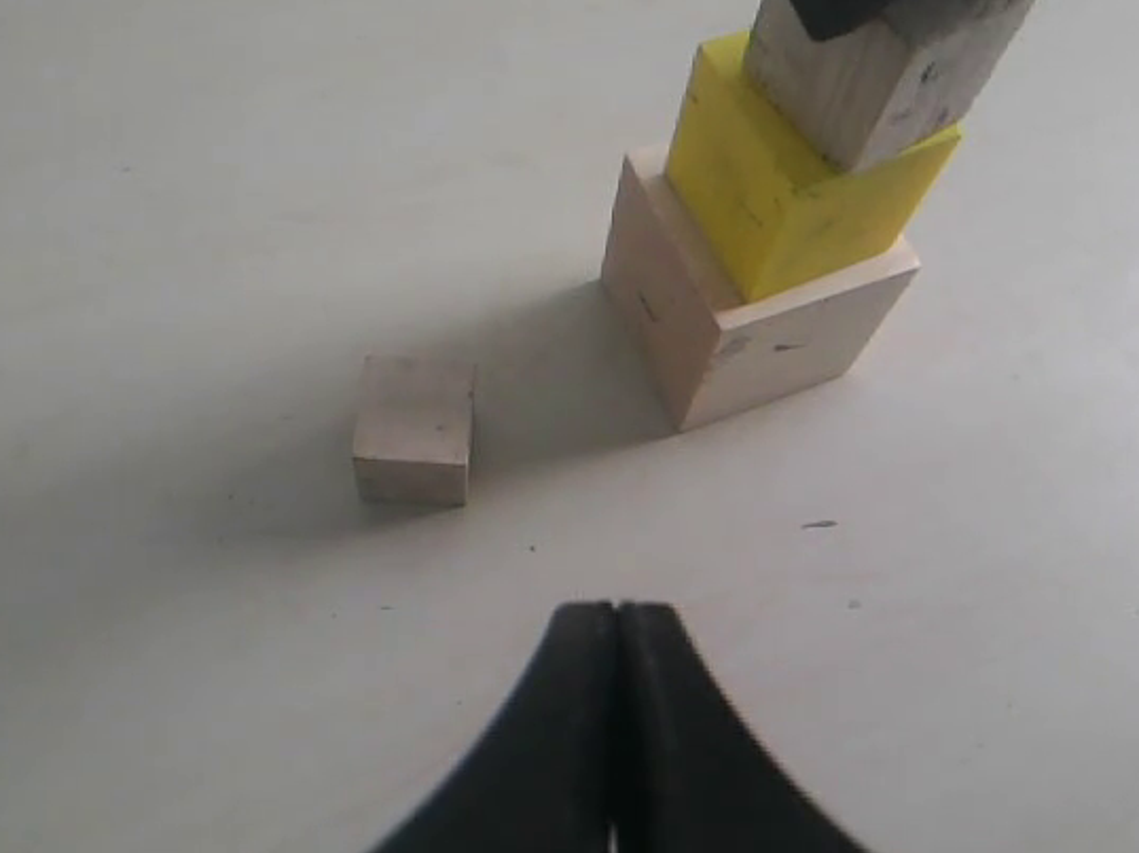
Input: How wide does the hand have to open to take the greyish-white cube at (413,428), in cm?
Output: 3.8 cm
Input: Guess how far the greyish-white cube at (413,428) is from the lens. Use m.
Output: 0.353 m
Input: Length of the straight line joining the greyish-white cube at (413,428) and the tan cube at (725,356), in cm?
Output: 10.9 cm
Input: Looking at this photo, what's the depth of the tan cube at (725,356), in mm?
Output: 359 mm
